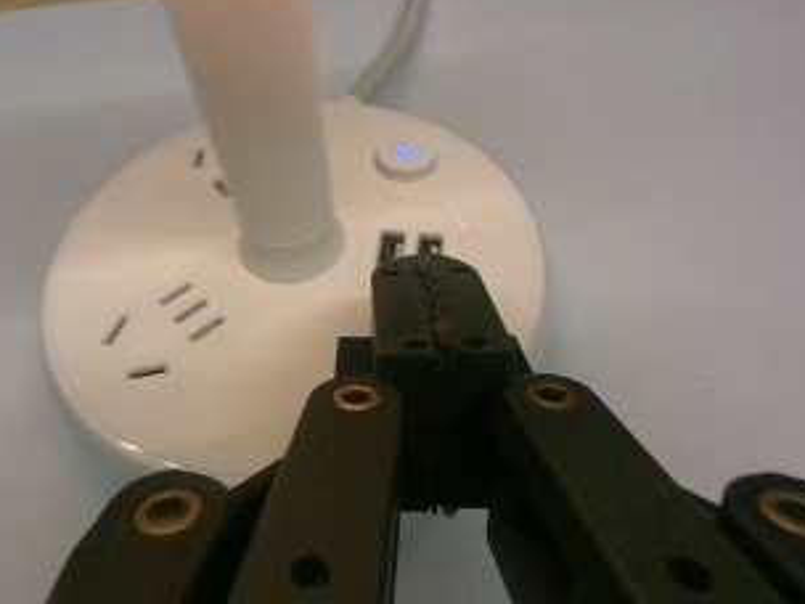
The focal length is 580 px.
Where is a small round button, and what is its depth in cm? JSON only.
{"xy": [406, 160], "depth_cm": 14.9}
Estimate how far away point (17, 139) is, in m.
0.215
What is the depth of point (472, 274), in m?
0.099
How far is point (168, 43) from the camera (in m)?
0.252
